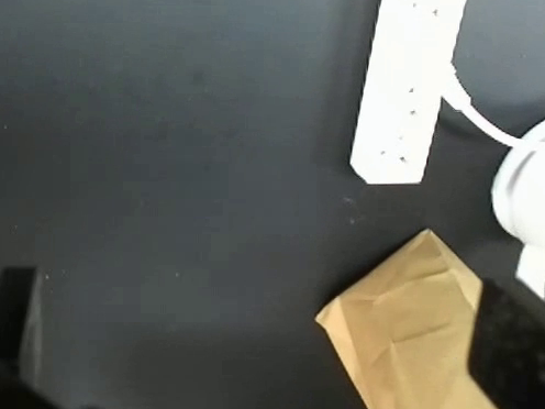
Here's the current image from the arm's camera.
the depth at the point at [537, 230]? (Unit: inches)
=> approx. 29.5in
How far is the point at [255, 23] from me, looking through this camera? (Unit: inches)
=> approx. 25.8in
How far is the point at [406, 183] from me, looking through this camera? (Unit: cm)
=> approx. 76.8cm
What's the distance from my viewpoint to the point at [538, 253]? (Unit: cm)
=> approx. 77.3cm
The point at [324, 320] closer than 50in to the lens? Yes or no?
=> yes
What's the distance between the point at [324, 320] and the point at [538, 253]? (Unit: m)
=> approx. 0.195m
